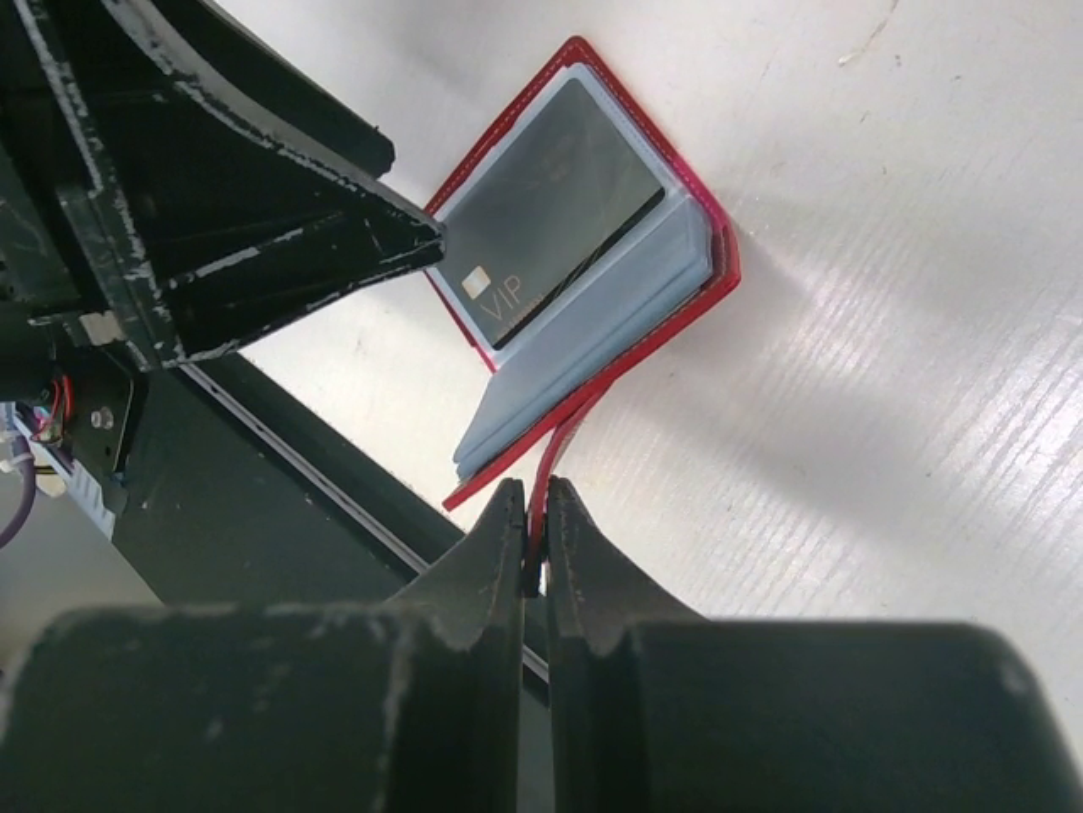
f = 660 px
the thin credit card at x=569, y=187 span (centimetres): 8.3
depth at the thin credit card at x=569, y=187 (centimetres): 22.8
